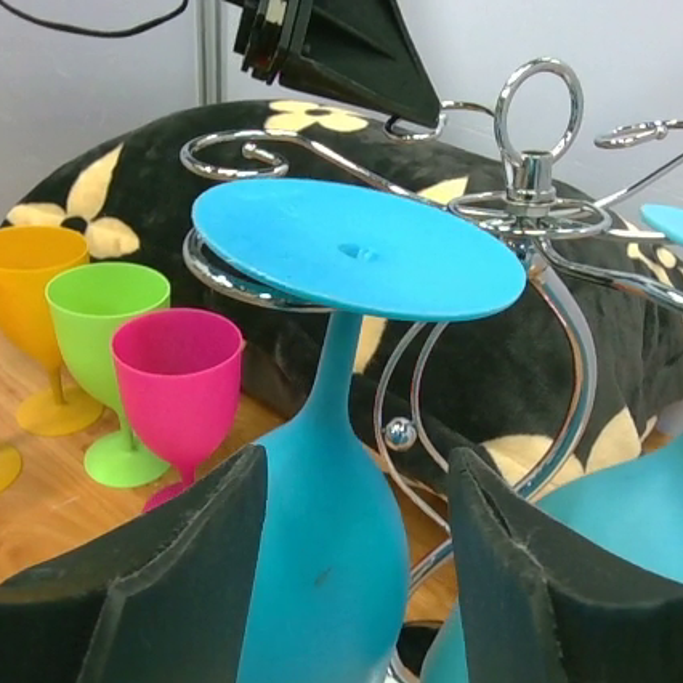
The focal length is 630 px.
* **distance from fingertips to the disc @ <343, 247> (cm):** 5.0
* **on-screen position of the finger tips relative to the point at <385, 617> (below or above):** above
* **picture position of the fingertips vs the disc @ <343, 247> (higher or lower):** lower
